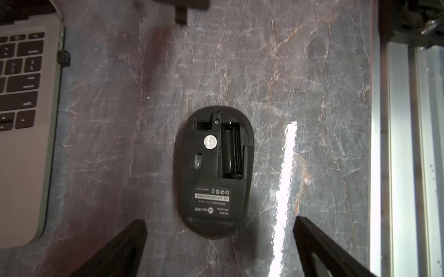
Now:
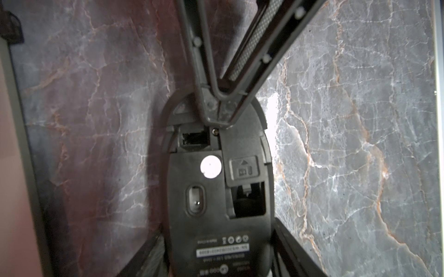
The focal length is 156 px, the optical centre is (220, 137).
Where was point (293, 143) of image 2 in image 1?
hidden
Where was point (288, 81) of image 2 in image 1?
[227, 97]
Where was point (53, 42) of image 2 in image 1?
[84, 66]
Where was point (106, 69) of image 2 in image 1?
[107, 82]
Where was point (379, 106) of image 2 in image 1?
[307, 122]
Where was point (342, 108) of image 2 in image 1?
[270, 121]
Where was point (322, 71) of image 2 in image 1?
[257, 92]
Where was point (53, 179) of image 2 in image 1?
[63, 143]
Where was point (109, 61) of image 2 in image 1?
[111, 78]
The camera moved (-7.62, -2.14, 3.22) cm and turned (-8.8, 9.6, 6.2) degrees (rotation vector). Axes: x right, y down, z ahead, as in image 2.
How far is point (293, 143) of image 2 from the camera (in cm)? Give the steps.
In image 1: hidden, so can't triangulate
Depth ≈ 11.5 cm
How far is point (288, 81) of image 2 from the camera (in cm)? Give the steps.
In image 1: (227, 97)
Lens distortion: small
With the camera's turn undone = (227, 97) rotated by (8.8, -9.6, -6.2) degrees = (194, 71)
Shift in x = 194 - 288 = -94 px
Pixels from centre = 194 - 220 = -26 px
Depth = (focal length × move right - pixels from centre × move ahead) / shift = (156 × (-7.62) - (-26) × 3.22) / (-94) = (-1188.72 - (-83.72)) / (-94) = -1105 / (-94) = 11.8 cm
